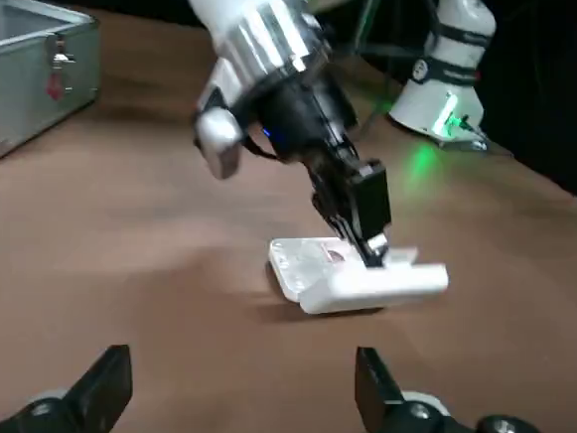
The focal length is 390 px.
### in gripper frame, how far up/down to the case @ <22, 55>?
It's 20.3 cm up in the gripper's frame.

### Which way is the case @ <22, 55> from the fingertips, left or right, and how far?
About 26.1 cm left, I think.

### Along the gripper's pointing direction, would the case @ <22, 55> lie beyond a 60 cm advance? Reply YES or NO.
NO

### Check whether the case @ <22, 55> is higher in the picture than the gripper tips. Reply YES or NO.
YES.

